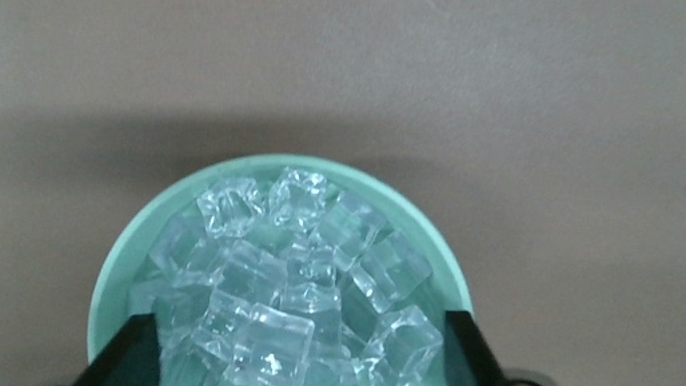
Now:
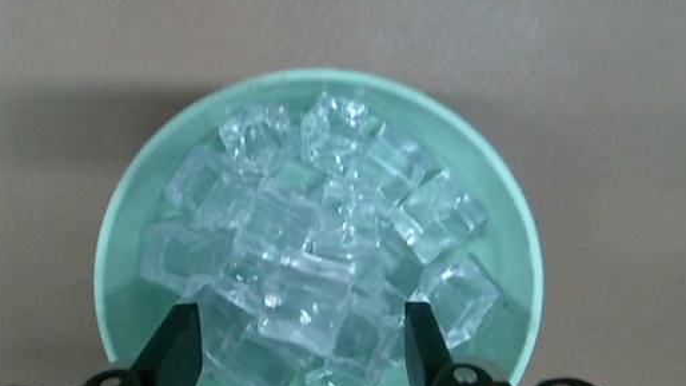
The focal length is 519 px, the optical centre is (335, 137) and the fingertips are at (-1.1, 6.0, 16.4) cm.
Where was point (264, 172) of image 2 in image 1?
[237, 235]
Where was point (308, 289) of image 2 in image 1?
[274, 341]
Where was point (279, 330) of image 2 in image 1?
[248, 378]
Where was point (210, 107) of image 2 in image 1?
[189, 185]
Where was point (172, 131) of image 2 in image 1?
[157, 205]
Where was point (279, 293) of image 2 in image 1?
[248, 346]
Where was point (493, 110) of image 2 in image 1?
[442, 172]
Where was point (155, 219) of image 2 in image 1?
[142, 278]
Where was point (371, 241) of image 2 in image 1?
[330, 295]
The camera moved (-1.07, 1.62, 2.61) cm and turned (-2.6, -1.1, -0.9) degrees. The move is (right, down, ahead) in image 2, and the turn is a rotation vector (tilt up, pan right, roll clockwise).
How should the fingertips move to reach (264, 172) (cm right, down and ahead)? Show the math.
Same point in image 1: (237, 235)
Lens distortion: small
With the camera's turn undone = (237, 235) rotated by (2.6, 1.1, 0.9) degrees = (247, 209)
Shift in y = 209 − 172 = 37 px
Pixels from centre = 209 − 137 = 72 px
Depth = (focal length × move down − pixels from centre × move ahead) ÷ shift = (519 × 1.62 − 72 × 2.61) ÷ 37 = (840.78 − 187.92) ÷ 37 = 652.86 ÷ 37 = 17.6 cm
Right of the camera = (x − centre x) × depth ÷ focal length = (264 − 335) × 17.6 ÷ 519 = -2.4 cm
Down from the camera = (y − centre y) × depth ÷ focal length = (172 − 137) × 17.6 ÷ 519 = 1.2 cm
Offset = (right, down, depth) − fingertips = (-2.4, 1.2, 17.6) − (-1.1, 6.0, 16.4) = (-1.3, -4.8, 1.2) cm
Is that point where the fingertips would close? no
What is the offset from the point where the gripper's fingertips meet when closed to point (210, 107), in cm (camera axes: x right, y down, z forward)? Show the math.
Same point in image 1: (189, 185)
Lens distortion: small
With the camera's turn undone = (189, 185) rotated by (2.6, 1.1, 0.9) degrees = (200, 159)
Shift in y = 159 − 107 = 52 px
Pixels from centre = 159 − 137 = 22 px
Depth = (focal length × move down − pixels from centre × move ahead) ÷ shift = (519 × 1.62 − 22 × 2.61) ÷ 52 = (840.78 − 57.42) ÷ 52 = 783.36 ÷ 52 = 15.1 cm
Right of the camera = (x − centre x) × depth ÷ focal length = (210 − 335) × 15.1 ÷ 519 = -3.6 cm
Down from the camera = (y − centre y) × depth ÷ focal length = (107 − 137) × 15.1 ÷ 519 = -0.9 cm
Offset = (right, down, depth) − fingertips = (-3.6, -0.9, 15.1) − (-1.1, 6.0, 16.4) = (-2.5, -6.9, -1.3) cm
Is that point where the fingertips would close? no
